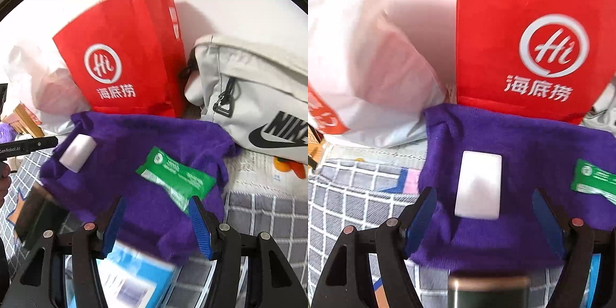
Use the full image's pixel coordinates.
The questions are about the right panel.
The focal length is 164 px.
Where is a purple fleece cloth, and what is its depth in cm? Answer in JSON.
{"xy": [527, 153], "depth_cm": 25.0}
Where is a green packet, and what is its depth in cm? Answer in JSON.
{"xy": [601, 185], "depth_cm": 22.2}
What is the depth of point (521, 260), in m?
0.15
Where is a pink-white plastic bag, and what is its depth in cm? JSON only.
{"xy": [367, 68], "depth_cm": 10.1}
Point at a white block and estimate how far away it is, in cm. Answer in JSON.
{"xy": [479, 188], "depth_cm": 18.3}
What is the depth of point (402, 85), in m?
0.15
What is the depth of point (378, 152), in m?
0.22
